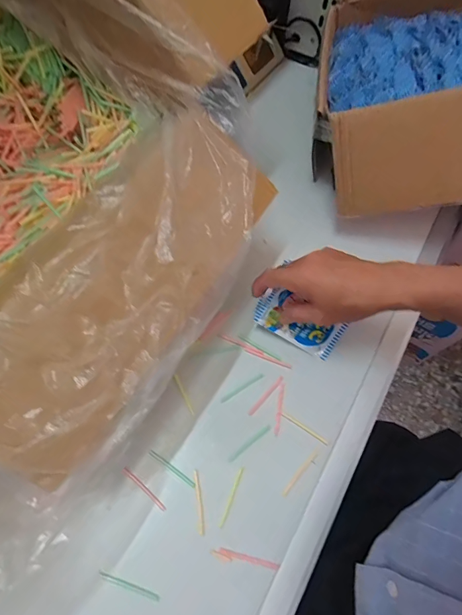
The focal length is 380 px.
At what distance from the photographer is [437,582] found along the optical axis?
263 millimetres

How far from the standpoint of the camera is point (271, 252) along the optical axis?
1.828ft

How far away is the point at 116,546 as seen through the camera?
14.82 inches

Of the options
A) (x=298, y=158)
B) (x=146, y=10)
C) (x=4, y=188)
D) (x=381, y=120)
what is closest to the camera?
(x=146, y=10)

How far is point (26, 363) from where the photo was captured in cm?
28.7

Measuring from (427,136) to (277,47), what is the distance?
43.0 centimetres

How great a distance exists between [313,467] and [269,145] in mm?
755

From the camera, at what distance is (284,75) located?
0.804m

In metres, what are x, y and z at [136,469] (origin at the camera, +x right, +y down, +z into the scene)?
(-0.102, 0.175, 0.409)

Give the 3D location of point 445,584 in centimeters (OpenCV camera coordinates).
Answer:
(14.7, 19.0, 25.9)

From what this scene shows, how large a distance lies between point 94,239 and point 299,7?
0.680 m

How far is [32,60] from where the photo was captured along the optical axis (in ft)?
1.409

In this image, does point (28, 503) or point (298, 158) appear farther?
point (298, 158)

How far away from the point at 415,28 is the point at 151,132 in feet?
1.711

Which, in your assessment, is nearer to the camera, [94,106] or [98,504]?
[98,504]

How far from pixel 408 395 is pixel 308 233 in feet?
1.960

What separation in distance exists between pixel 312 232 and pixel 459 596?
0.871 m

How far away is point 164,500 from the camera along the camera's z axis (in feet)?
1.307

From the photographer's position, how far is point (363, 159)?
502mm

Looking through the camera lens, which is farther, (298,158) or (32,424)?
(298,158)

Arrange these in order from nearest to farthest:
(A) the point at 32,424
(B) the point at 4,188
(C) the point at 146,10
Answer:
(A) the point at 32,424 → (C) the point at 146,10 → (B) the point at 4,188

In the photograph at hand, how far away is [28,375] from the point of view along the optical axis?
28.6 centimetres

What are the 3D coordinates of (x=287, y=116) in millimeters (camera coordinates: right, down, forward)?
(129, -438, 865)
